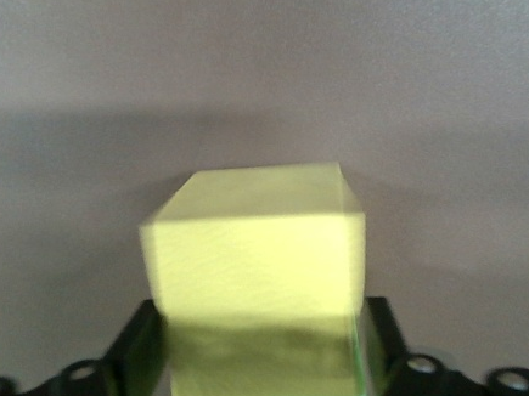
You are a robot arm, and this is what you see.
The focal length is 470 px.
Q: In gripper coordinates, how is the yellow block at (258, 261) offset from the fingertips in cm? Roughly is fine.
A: 0 to the left, 3 up, 3 back
